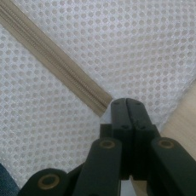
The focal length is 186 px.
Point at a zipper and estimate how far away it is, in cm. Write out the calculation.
Position in the image: (52, 55)
Opposite edges: (38, 58), (53, 42)
Span in the image = √((53 - 38)² + (58 - 42)²) = 22 px
Real span ≈ 1.4 cm
Distance from the camera = focal length · real span / span in the image = 186 · 1.4 / 22 = 11.8 cm
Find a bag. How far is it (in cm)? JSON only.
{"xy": [168, 62], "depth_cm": 10.8}
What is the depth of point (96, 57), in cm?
11.2
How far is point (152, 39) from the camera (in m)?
0.11
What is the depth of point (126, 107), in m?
0.08
